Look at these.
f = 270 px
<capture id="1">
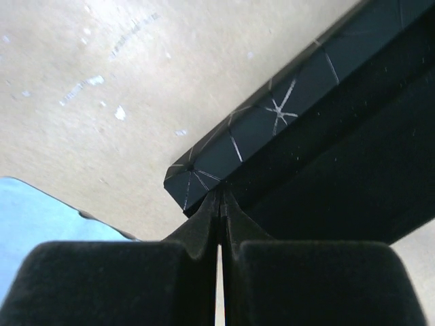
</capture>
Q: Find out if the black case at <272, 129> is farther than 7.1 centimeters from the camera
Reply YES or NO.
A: YES.
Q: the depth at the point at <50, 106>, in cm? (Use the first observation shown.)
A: 15.4 centimeters.
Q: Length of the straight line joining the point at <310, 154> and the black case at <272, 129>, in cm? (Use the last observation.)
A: 3.7 centimeters.
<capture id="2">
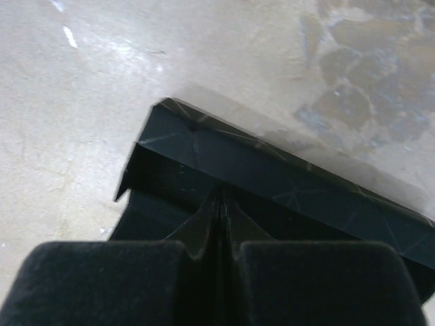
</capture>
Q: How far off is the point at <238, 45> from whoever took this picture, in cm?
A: 12.9 centimeters.
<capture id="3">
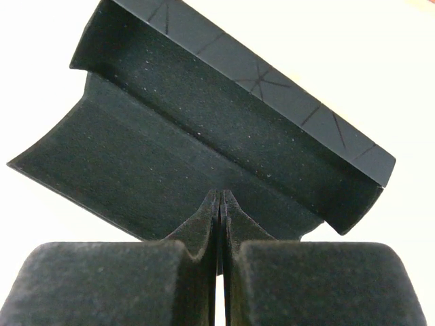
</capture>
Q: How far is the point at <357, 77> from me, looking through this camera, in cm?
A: 15.5 centimeters.
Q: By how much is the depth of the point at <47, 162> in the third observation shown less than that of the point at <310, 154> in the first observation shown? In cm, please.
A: 2.3 centimeters.
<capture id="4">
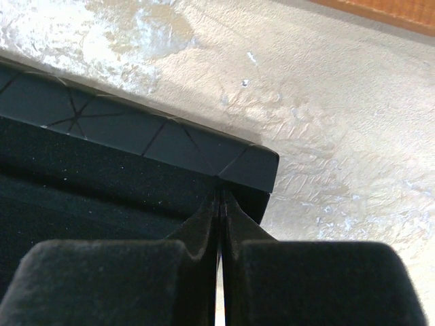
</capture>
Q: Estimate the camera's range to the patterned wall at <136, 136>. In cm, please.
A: 13.2 centimeters.
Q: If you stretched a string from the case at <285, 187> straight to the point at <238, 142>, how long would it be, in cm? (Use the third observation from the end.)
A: 3.3 centimeters.
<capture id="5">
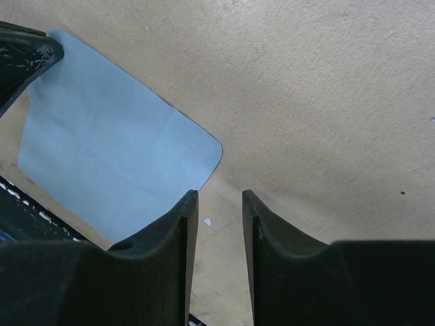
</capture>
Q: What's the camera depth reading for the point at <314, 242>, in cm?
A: 7.7 centimeters.
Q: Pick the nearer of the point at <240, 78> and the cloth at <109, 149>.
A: The point at <240, 78>.
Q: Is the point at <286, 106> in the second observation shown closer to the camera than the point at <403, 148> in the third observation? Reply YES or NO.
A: YES.
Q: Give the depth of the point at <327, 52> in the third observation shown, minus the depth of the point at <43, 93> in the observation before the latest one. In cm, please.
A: 2.7 centimeters.
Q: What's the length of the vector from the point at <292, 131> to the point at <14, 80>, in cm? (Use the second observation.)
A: 14.8 centimeters.
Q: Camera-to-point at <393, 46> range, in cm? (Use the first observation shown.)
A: 14.6 centimeters.
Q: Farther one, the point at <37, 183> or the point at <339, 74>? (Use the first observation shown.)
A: The point at <37, 183>.
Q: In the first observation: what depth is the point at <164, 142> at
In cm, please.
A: 16.4 centimeters.
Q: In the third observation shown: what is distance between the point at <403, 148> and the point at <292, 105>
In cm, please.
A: 8.5 centimeters.
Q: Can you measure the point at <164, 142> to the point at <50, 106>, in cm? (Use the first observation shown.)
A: 6.9 centimeters.
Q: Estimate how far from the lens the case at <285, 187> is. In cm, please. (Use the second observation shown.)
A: 13.5 centimeters.
